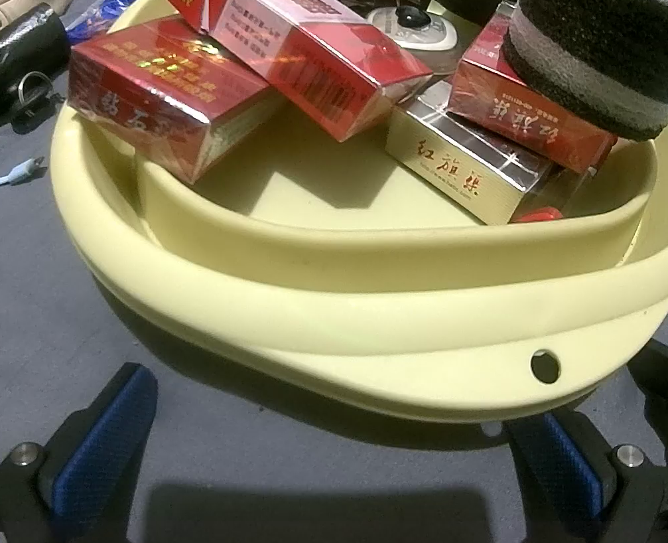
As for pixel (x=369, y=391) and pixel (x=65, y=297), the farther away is pixel (x=65, y=297).
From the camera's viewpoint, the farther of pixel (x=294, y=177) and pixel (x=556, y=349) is pixel (x=294, y=177).
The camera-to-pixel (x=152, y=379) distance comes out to 10.7 cm.
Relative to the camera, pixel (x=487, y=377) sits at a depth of 7.0 cm.
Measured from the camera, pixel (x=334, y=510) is 9.7 cm away.
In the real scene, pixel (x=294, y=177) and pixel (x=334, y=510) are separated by 11.2 cm, point to point.
